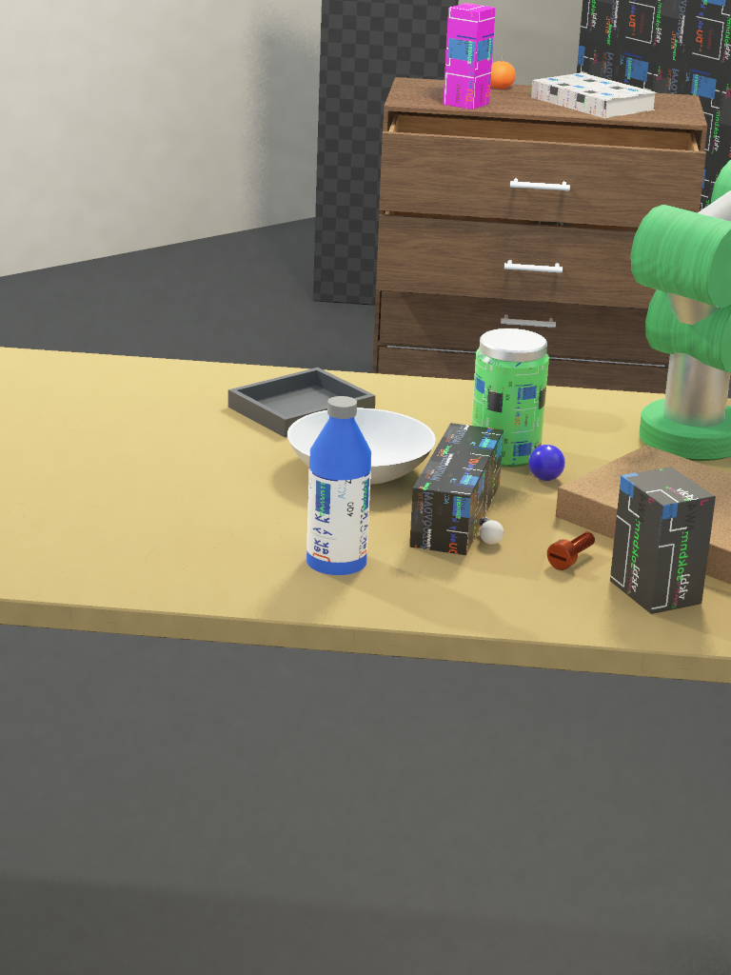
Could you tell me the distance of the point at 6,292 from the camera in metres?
5.133

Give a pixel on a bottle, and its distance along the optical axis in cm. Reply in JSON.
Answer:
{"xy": [339, 493], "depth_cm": 191.0}

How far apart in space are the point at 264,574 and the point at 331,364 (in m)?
2.812

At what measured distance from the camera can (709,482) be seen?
2114mm

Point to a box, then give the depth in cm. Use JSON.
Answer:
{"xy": [661, 539], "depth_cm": 186.3}

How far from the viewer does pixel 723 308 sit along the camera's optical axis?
2.192 m

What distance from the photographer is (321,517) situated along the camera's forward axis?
6.324 ft

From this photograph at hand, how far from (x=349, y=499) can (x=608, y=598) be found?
28.8 cm

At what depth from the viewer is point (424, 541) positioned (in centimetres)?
200.9

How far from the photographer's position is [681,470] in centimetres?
214.1

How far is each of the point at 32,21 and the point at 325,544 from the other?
3.487m

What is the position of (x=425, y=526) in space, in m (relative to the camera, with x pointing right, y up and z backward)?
(0.065, -0.042, -2.001)

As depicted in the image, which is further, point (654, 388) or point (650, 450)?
point (654, 388)

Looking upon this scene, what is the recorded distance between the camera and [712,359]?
87.14 inches

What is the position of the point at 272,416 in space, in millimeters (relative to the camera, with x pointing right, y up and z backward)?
(-114, 87, -2288)

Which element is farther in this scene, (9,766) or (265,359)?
(265,359)

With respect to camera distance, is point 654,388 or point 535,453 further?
point 654,388

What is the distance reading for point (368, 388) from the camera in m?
2.441

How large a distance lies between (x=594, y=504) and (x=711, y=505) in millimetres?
208
